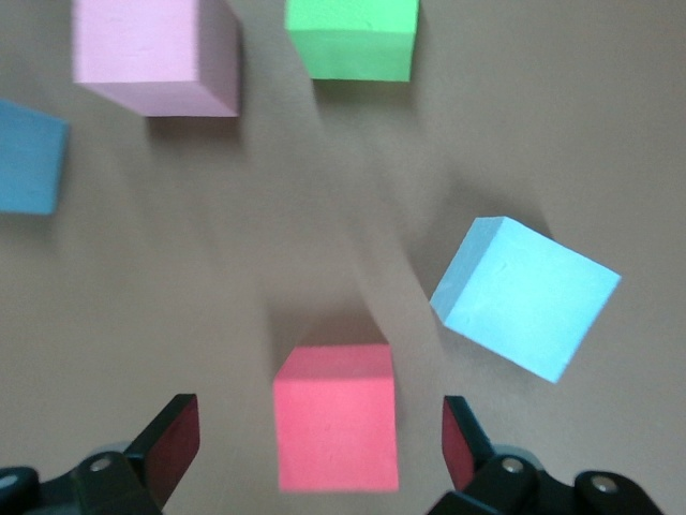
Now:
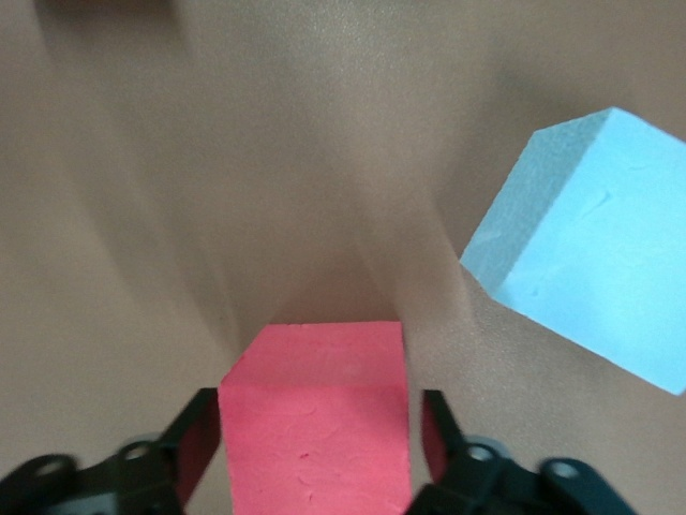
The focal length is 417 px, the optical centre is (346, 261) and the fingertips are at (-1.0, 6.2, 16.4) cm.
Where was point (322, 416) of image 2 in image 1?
[340, 401]
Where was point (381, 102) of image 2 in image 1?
[375, 197]
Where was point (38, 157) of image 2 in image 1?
[137, 230]
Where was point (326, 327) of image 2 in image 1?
[338, 348]
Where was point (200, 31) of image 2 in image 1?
[257, 150]
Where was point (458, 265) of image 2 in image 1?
[428, 305]
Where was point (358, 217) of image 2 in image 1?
[360, 272]
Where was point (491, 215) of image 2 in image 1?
[448, 272]
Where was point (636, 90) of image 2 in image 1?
[537, 194]
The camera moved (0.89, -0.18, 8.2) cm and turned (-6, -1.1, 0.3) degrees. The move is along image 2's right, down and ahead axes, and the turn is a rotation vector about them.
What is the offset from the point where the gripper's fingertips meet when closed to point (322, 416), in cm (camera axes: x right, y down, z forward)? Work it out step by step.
In image 1: (340, 401)
Lens distortion: small
Corrected for the turn = (340, 401) rotated by (6, 1.1, -0.3) degrees = (349, 354)
Disparity in y = 354 - 416 = -62 px
Pixels from centre = 354 - 261 = 93 px
Depth = (focal length * move down - pixels from centre * move ahead) / disparity = (417 * (-0.18) - 93 * 8.2) / (-62) = (-75.06 - 762.6) / (-62) = -837.66 / (-62) = 13.5 cm
Right of the camera = (x - centre x) * depth / focal length = (322 - 346) * 13.5 / 417 = -0.8 cm
Down from the camera = (y - centre y) * depth / focal length = (416 - 261) * 13.5 / 417 = 5.0 cm
Offset = (right, down, depth) - fingertips = (-0.8, 5.0, 13.5) - (-1.0, 6.2, 16.4) = (0.2, -1.2, -2.9) cm
Would the fingertips close on that exact spot? maybe
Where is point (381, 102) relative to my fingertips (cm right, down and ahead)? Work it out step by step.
In image 1: (375, 197)
Lens distortion: small
Corrected for the turn = (375, 197) rotated by (6, 1.1, -0.3) degrees = (383, 151)
Disparity in y = 151 - 102 = 49 px
Pixels from centre = 151 - 261 = -110 px
Depth = (focal length * move down - pixels from centre * move ahead) / disparity = (417 * (-0.18) - (-110) * 8.2) / 49 = (-75.06 - (-902)) / 49 = 826.94 / 49 = 16.9 cm
Right of the camera = (x - centre x) * depth / focal length = (381 - 346) * 16.9 / 417 = 1.4 cm
Down from the camera = (y - centre y) * depth / focal length = (102 - 261) * 16.9 / 417 = -6.4 cm
Offset = (right, down, depth) - fingertips = (1.4, -6.4, 16.9) - (-1.0, 6.2, 16.4) = (2.4, -12.6, 0.5) cm
Would the fingertips close on that exact spot? no
